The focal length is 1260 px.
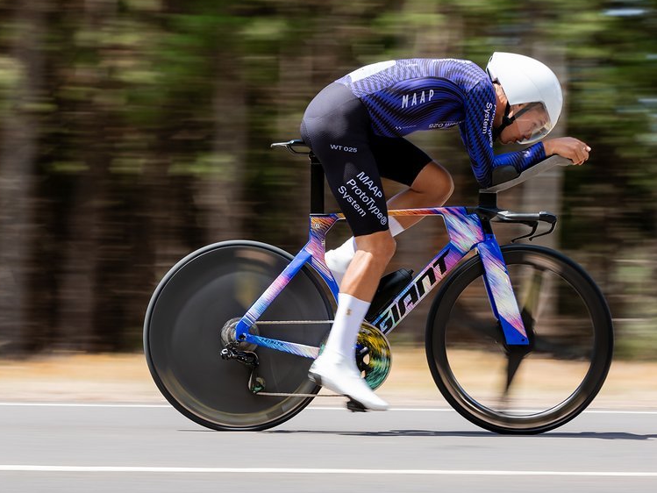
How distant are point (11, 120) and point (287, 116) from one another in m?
2.90

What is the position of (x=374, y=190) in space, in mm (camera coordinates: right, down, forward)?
(209, -251, 5688)

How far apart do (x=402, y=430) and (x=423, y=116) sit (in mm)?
1600

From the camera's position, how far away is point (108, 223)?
15.9 meters

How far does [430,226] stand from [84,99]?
470 cm

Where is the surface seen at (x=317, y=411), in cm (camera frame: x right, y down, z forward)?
(-6, 91, 691)

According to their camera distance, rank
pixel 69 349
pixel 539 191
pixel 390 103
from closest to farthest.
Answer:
1. pixel 390 103
2. pixel 539 191
3. pixel 69 349

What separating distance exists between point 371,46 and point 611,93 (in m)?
2.50

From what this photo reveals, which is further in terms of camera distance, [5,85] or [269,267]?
[5,85]

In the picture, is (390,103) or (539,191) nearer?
(390,103)

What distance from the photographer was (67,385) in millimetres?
8730

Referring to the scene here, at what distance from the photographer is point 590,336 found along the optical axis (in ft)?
19.4

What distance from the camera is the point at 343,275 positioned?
5944 millimetres

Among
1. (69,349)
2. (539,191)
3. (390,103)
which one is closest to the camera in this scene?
(390,103)

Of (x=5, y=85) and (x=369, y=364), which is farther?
(x=5, y=85)

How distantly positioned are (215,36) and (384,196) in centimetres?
714

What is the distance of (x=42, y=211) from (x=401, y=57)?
5694 millimetres

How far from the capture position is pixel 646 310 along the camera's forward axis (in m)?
15.2

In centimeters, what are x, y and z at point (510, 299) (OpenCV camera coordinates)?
(85, 25, 589)

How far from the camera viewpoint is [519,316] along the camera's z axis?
592cm

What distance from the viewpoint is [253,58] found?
1258 centimetres

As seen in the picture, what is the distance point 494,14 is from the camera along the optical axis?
38.3 ft

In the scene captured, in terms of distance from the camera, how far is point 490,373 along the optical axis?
5986 mm
